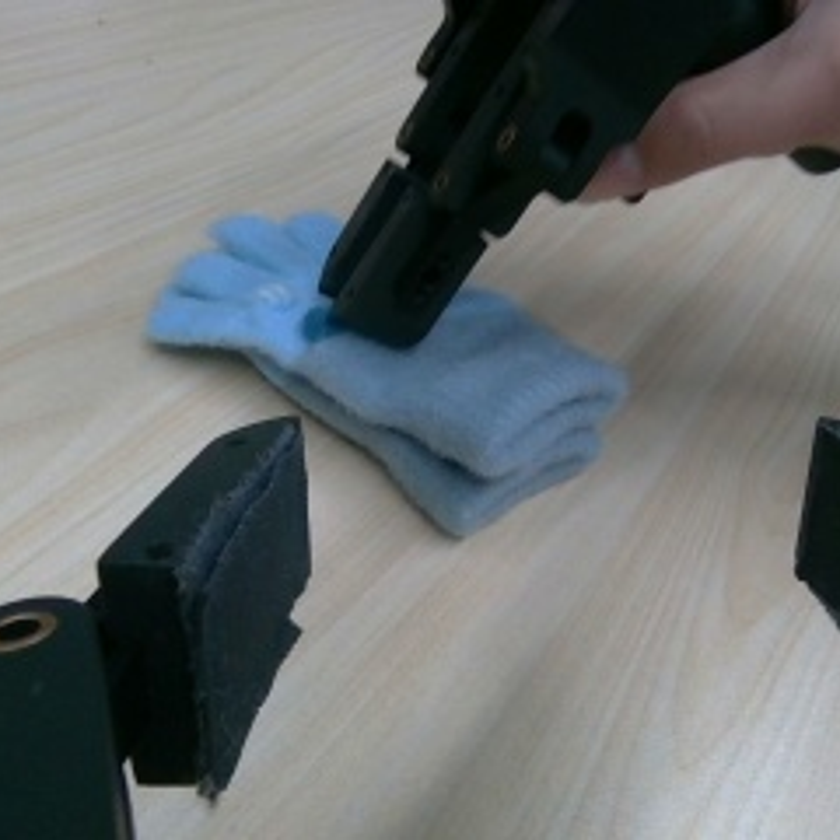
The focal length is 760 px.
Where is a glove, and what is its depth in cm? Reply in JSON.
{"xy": [449, 397], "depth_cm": 18.5}
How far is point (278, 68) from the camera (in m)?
0.365
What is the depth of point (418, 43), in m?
0.428
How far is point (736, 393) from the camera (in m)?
0.259
